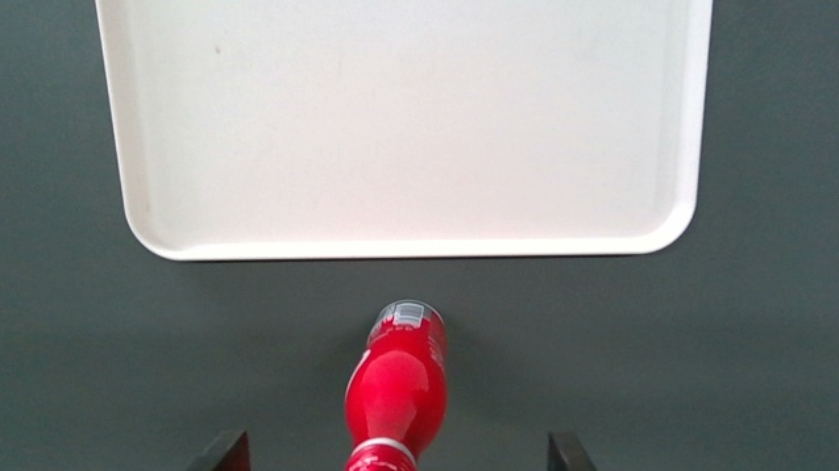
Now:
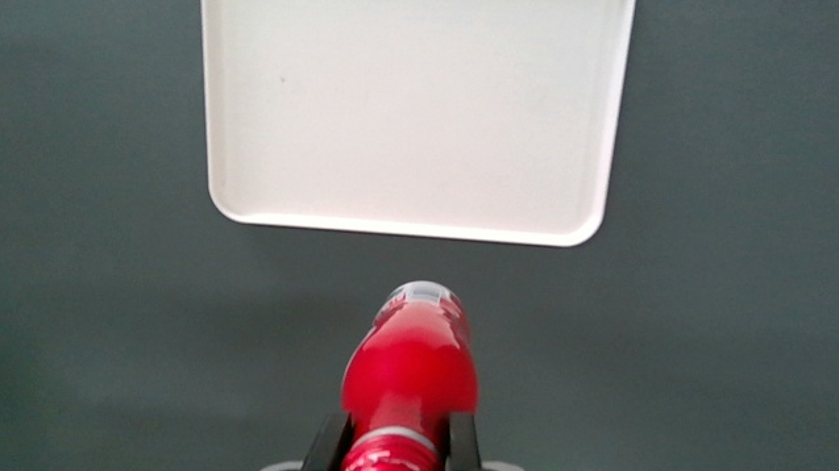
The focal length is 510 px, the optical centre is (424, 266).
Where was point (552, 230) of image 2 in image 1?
[623, 232]
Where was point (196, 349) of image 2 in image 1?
[131, 444]
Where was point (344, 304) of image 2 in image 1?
[333, 364]
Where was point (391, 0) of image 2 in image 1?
out of view
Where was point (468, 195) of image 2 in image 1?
[497, 192]
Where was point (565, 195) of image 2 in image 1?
[638, 179]
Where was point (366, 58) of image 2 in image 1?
[335, 6]
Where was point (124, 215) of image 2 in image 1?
[10, 263]
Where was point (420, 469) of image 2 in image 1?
moved
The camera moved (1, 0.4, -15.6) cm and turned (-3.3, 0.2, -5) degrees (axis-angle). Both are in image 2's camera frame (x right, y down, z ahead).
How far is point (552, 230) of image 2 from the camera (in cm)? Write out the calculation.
In image 1: (623, 232)
Lens distortion: small
Without the rotation = (623, 232) rotated by (3.3, -0.2, 5) degrees = (625, 220)
Parallax in x = 625 − 552 = 73 px
Pixels from centre = 625 − 424 = 201 px
Depth = (focal length × move right − pixels from centre × move ahead) ÷ parallax = (510 × 1 − 201 × (-15.6)) ÷ 73 = (510 − (-3135.6)) ÷ 73 = 3645.6 ÷ 73 = 49.9 cm
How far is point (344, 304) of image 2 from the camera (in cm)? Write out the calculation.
In image 1: (333, 364)
Lens distortion: small
Without the rotation = (333, 364) rotated by (3.3, -0.2, 5) degrees = (325, 326)
Parallax in y = 326 − 304 = 22 px
Pixels from centre = 326 − 266 = 60 px
Depth = (focal length × move down − pixels from centre × move ahead) ÷ parallax = (510 × 0.4 − 60 × (-15.6)) ÷ 22 = (204 − (-936)) ÷ 22 = 1140 ÷ 22 = 51.8 cm
